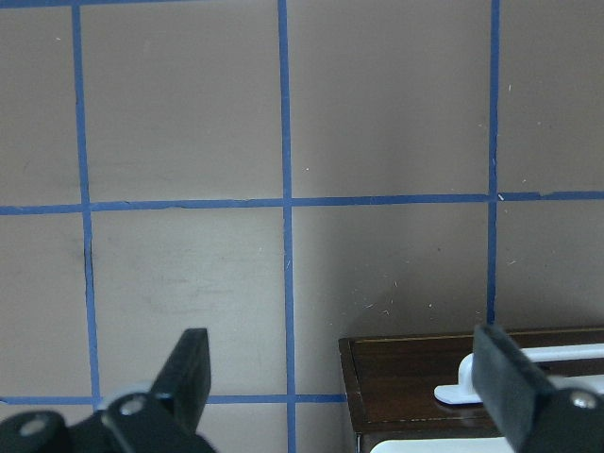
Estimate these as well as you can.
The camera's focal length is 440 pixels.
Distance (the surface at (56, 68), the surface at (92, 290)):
26 cm
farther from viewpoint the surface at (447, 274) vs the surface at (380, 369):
the surface at (447, 274)
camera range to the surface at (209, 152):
52 cm
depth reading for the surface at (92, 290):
53 cm
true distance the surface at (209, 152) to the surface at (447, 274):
31 cm
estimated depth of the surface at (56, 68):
51 cm
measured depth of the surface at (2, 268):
53 cm
